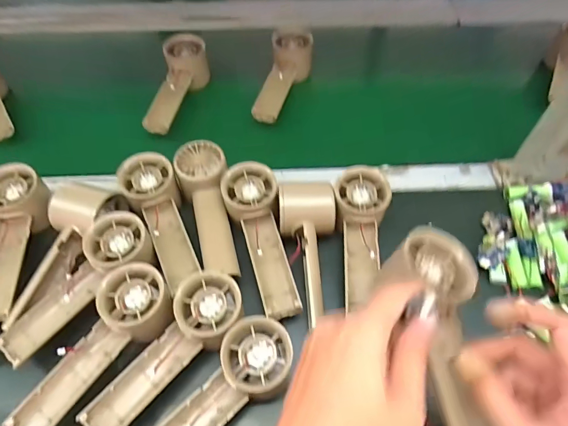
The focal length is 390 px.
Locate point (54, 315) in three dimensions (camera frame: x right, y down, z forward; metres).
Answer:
(-0.215, 0.096, 0.366)

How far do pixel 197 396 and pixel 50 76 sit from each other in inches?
22.11

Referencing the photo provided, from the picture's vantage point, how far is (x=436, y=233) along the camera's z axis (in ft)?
0.978

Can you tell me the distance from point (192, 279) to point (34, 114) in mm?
459

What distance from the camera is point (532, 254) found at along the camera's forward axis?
0.392 metres

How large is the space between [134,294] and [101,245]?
0.062 metres

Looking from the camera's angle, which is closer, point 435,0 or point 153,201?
point 153,201

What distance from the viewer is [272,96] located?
0.510 m

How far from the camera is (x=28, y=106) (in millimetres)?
602

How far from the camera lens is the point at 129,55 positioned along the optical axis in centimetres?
67.8

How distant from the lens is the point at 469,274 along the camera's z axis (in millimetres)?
283

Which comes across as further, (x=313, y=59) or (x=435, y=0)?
(x=435, y=0)

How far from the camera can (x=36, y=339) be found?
0.352m

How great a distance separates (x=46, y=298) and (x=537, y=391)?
405 millimetres

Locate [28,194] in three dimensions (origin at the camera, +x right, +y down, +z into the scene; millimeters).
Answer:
(-265, -19, 404)

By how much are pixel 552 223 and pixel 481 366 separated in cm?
25.1

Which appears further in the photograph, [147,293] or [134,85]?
[134,85]

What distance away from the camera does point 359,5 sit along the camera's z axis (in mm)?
727

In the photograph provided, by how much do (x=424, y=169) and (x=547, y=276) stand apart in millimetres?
173

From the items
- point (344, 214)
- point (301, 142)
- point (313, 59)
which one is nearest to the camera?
point (344, 214)

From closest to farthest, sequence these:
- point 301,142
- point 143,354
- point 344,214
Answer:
1. point 143,354
2. point 344,214
3. point 301,142

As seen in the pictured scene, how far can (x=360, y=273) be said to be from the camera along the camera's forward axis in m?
0.379

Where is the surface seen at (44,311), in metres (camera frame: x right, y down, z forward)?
(-0.223, 0.092, 0.364)
